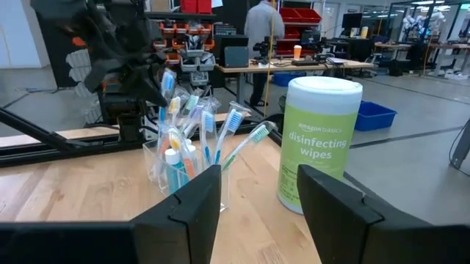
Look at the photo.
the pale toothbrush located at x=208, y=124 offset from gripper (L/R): 49 millimetres left
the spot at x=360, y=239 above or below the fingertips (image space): below
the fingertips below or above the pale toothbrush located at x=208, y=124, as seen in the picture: below
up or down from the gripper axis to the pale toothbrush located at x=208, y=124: down
